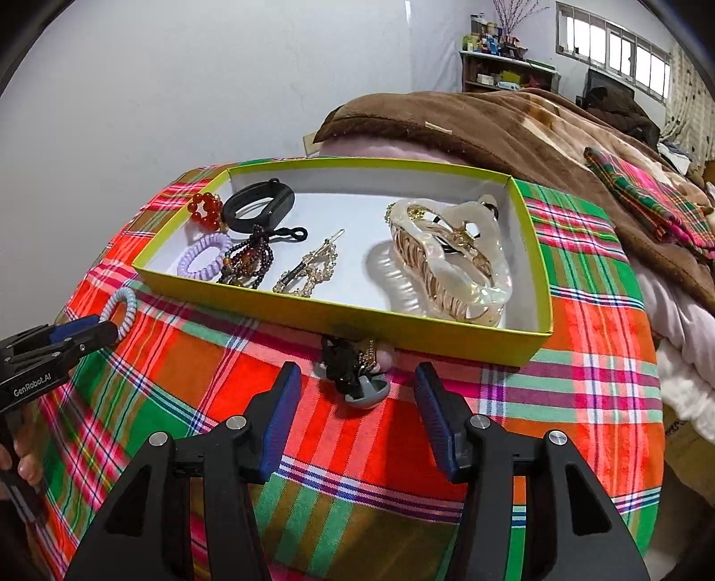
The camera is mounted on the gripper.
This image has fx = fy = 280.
[request] Estimate how far from the lens the point at (213, 316) is. I need it in mm.
[reply] I'd estimate 161 millimeters.
[request] Estimate how far from the lens the point at (331, 73) is. I need it in mm.
[reply] I'd estimate 851 millimeters.
[request] Estimate how far from the lens the point at (242, 296) is. I need it in mm.
[reply] I'd estimate 134 millimeters.
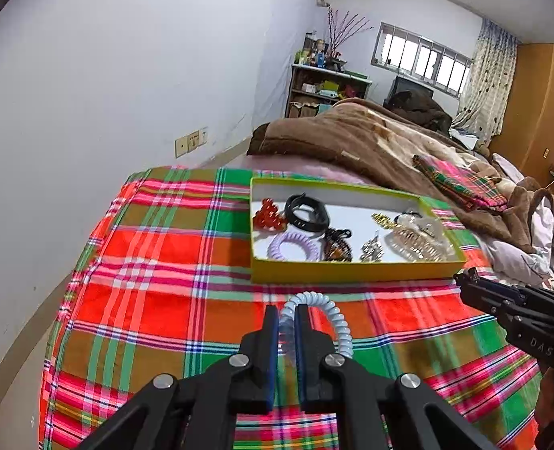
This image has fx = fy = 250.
[request] Estimate how far from the lens the point at (307, 284) is. I need it in mm.
[reply] I'd estimate 231 millimeters.
[request] Estimate how far from the lens the point at (166, 370) is. I need it in mm.
[reply] I'd estimate 147 millimeters.
[request] Estimate how far from the lens the point at (395, 69) is. I need it in mm.
[reply] I'd estimate 1976 millimeters.
